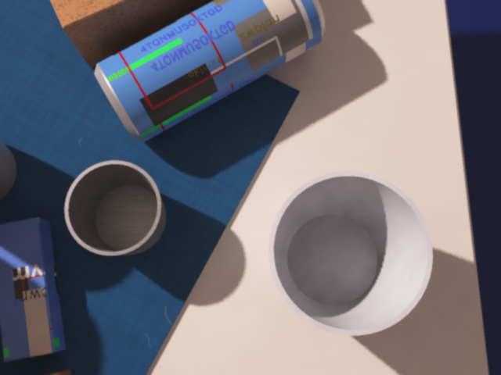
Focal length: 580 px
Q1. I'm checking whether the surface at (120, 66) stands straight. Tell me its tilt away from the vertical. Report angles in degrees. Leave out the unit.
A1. 69

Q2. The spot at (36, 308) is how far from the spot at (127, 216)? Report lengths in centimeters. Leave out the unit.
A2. 7

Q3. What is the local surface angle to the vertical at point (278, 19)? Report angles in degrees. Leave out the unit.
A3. 64

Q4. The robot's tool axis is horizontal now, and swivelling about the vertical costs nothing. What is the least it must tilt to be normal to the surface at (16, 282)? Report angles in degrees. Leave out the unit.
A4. 90

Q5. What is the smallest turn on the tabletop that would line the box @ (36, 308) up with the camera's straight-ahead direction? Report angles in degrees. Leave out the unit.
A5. 12

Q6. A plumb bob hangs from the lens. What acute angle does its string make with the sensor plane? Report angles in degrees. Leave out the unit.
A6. 79

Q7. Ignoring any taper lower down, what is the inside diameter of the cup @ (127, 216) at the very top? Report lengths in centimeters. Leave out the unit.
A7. 5

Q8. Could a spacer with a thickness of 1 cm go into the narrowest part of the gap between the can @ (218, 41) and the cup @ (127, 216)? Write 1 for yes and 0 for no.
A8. 1

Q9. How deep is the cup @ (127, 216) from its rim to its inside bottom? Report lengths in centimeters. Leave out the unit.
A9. 4

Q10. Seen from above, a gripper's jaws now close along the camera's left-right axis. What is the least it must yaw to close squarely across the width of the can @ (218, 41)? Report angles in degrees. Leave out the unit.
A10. 58

